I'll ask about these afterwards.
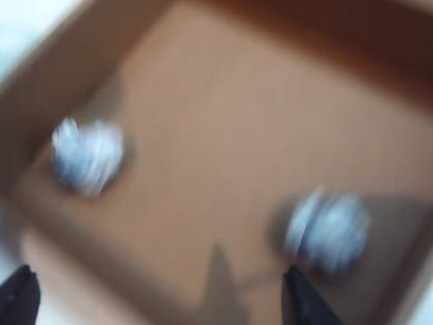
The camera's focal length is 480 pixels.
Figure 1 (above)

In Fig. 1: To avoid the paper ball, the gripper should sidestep right.
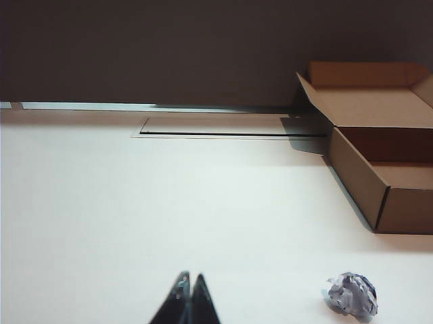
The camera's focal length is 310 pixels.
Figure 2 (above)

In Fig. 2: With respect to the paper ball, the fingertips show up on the left side of the frame.
